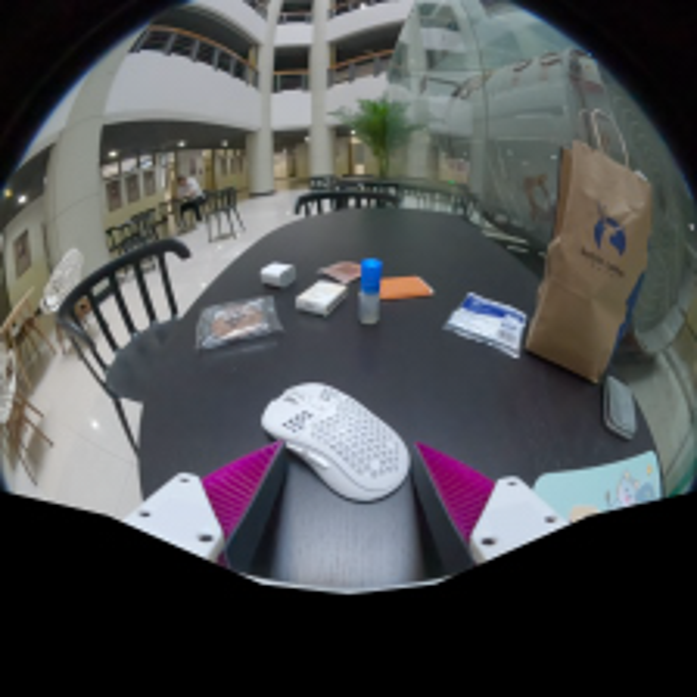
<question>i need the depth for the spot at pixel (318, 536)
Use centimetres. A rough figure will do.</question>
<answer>15</answer>
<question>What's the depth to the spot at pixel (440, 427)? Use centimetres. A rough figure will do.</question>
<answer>22</answer>
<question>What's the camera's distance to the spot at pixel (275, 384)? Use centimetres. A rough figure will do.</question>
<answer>26</answer>
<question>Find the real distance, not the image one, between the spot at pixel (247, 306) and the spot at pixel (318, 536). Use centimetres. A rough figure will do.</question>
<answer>31</answer>
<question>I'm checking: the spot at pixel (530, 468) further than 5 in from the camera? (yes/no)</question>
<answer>Yes</answer>
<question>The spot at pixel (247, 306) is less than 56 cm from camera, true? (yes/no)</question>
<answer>Yes</answer>
